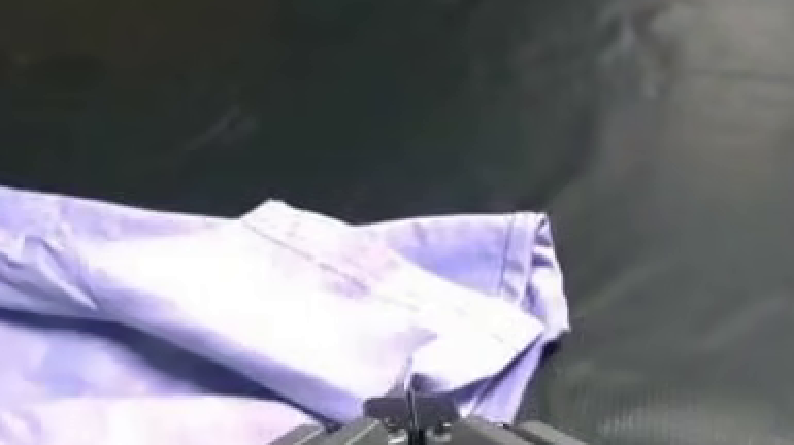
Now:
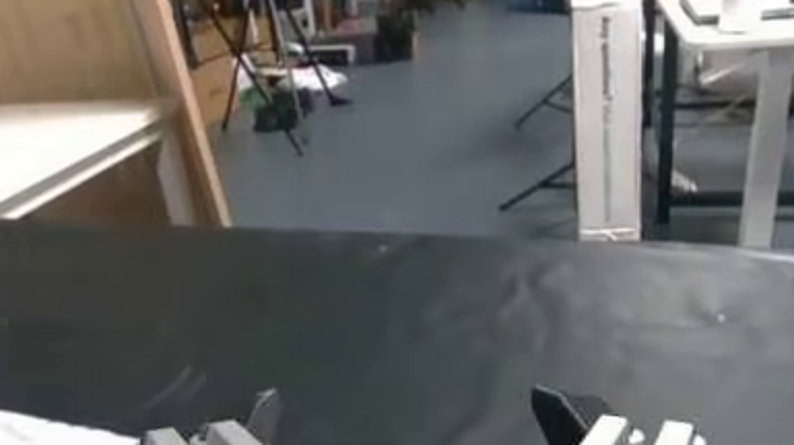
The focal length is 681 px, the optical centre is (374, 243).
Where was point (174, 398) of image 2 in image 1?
[217, 141]
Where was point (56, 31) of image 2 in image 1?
out of view
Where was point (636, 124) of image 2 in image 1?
out of view
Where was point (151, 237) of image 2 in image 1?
out of view
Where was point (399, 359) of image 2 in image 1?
[479, 105]
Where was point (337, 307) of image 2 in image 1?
[403, 48]
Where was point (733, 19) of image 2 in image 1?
out of view
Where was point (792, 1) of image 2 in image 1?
out of view
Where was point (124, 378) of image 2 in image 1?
[162, 117]
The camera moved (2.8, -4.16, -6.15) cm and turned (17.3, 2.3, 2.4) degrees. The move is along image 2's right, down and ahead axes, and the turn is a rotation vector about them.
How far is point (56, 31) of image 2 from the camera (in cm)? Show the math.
Match in image 1: out of view, so can't triangulate
Estimated depth ≈ 163.8 cm
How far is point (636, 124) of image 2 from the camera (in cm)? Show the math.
Match in image 1: out of view, so can't triangulate
Estimated depth ≈ 119.6 cm
